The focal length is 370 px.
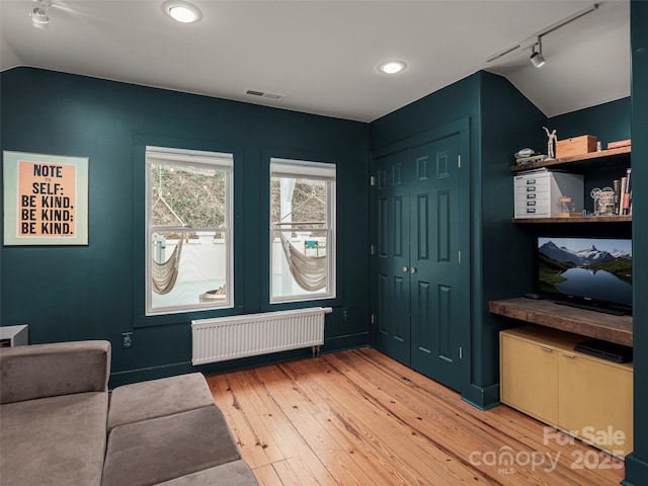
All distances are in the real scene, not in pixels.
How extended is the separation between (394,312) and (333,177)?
5.26 ft

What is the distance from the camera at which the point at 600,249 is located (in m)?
2.54

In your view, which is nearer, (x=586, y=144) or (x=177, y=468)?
(x=177, y=468)

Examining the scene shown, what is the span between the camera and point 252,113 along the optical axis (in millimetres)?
3648

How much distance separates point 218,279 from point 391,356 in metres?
1.97

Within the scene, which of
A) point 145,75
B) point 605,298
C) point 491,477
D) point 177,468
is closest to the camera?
point 177,468

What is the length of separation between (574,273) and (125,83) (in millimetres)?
3899

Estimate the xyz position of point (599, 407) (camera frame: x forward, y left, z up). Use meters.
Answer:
(2.26, -1.70, -1.01)

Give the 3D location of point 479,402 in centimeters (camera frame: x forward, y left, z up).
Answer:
(283, -120, -123)

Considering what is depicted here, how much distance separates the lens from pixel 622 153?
7.48 ft

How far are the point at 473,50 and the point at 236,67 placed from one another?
1730 mm

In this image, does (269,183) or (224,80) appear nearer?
(224,80)

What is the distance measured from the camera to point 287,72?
2.92 meters

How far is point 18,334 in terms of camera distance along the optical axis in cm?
262

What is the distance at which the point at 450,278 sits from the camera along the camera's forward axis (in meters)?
3.16

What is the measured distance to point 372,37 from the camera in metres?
2.38

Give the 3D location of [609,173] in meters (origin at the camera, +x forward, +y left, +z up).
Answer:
(2.80, -2.17, 0.53)

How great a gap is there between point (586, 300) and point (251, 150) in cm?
309

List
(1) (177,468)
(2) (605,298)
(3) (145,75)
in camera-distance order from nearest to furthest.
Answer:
(1) (177,468) < (2) (605,298) < (3) (145,75)

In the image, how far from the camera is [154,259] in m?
3.34

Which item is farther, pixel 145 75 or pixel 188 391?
pixel 145 75

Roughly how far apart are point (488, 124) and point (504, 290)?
1.32 m

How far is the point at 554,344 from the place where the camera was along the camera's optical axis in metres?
2.55
